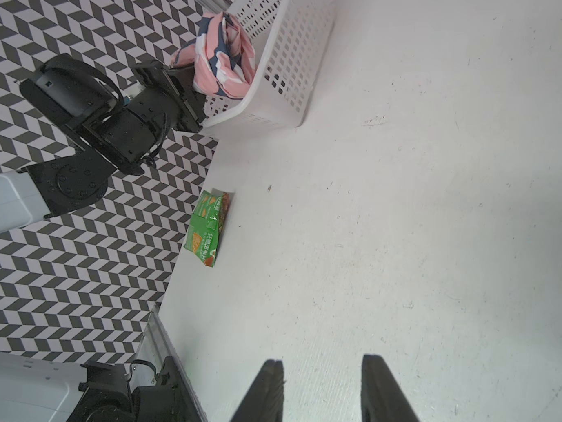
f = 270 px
The gripper is lined up with the basket seen at column 295, row 50 once it moves 0.1 centimetres left and 9.5 centimetres up.
Relative to the end effector, the shorts seen at column 225, row 61 falls on the left.
In camera coordinates, the basket seen at column 295, row 50 has a depth of 37.2 centimetres.
On the wrist cam picture, the shorts seen at column 225, row 61 is away from where the fingers aim, vertically, by 8.4 centimetres up.
To be level with the shorts seen at column 225, row 61, the gripper must still advance 35.2 centimetres.
